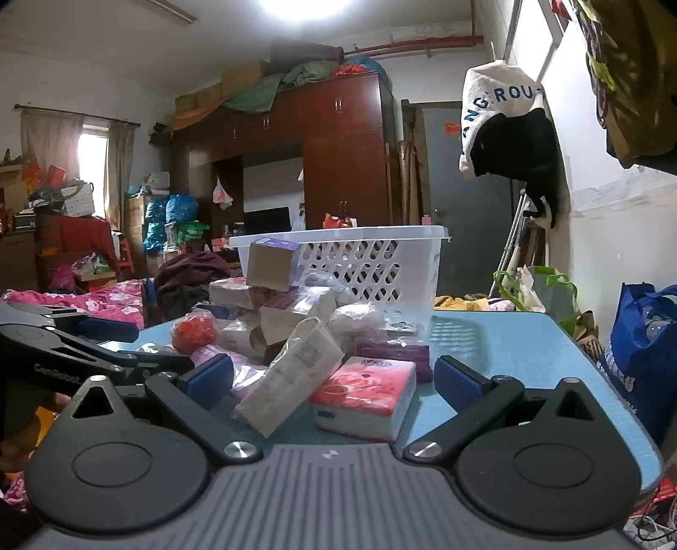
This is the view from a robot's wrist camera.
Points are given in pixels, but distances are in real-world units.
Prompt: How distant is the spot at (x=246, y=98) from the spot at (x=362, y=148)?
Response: 4.7 feet

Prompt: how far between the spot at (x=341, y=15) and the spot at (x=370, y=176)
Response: 6.1 feet

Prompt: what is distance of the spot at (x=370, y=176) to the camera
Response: 8.4 feet

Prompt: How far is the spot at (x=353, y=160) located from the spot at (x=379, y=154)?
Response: 0.8 feet

